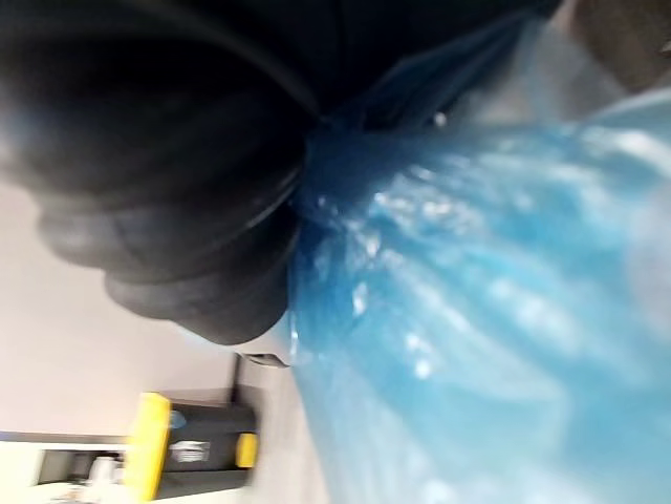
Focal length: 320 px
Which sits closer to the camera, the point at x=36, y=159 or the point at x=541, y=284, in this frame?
the point at x=36, y=159

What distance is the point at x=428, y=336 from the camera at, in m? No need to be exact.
0.13 m

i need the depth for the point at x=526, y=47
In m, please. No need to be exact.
0.14 m

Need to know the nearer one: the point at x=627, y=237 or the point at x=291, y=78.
the point at x=291, y=78

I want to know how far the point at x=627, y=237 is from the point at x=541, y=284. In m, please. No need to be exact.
0.04 m

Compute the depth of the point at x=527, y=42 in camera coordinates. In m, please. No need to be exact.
0.12 m

